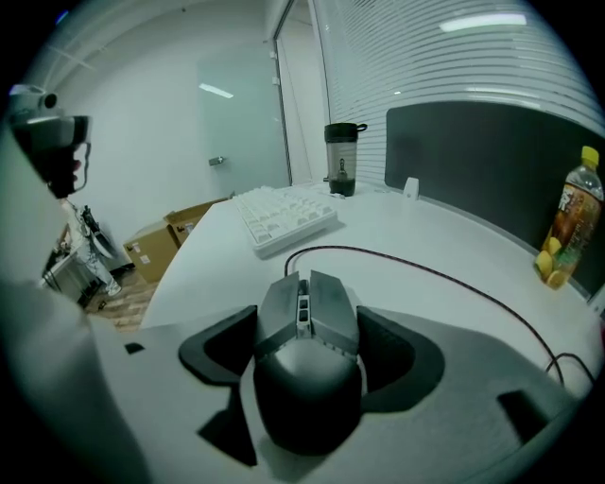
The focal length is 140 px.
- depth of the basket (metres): no basket visible
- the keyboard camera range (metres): 0.23
